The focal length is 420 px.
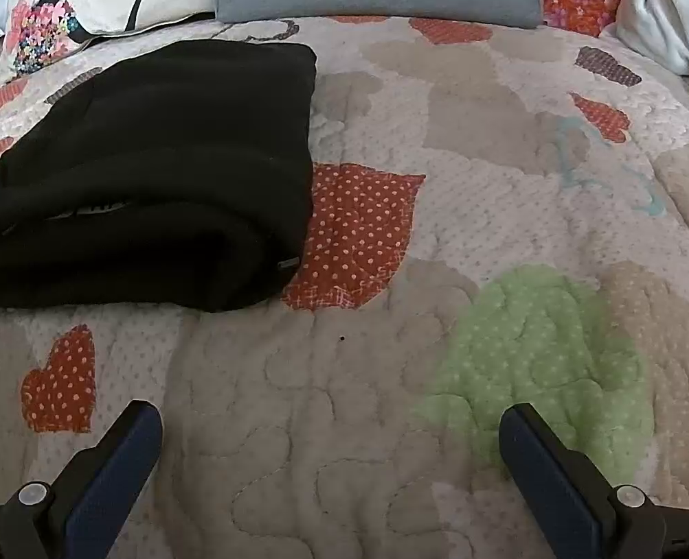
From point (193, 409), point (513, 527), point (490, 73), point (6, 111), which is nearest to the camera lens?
point (513, 527)

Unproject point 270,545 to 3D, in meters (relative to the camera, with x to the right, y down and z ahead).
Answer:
(-0.019, 0.070, 0.094)

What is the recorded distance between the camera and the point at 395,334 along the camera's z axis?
14.0 centimetres

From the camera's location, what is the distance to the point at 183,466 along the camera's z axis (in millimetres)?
108

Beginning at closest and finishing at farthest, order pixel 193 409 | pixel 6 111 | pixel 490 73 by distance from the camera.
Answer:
pixel 193 409, pixel 490 73, pixel 6 111

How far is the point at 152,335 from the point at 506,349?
0.123m

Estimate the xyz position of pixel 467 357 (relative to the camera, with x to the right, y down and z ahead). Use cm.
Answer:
(4.0, 2.5, 13.3)

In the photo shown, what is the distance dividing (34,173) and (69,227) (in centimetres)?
4.3

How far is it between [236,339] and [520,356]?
0.095 meters

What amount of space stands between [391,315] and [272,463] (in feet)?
0.212

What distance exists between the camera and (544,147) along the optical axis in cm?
22.8

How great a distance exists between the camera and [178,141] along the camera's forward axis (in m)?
0.143

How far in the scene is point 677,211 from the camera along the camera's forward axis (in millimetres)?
200

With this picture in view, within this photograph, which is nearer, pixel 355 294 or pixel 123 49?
pixel 355 294

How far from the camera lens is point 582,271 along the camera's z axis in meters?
0.154

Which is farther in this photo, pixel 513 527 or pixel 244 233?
pixel 244 233

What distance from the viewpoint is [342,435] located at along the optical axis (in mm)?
115

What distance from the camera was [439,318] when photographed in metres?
0.145

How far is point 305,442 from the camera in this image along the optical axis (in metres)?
0.114

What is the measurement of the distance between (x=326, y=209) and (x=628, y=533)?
16.4 centimetres

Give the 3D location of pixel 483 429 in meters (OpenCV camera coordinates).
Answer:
(0.041, 0.044, 0.114)

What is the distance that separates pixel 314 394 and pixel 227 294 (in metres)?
0.045
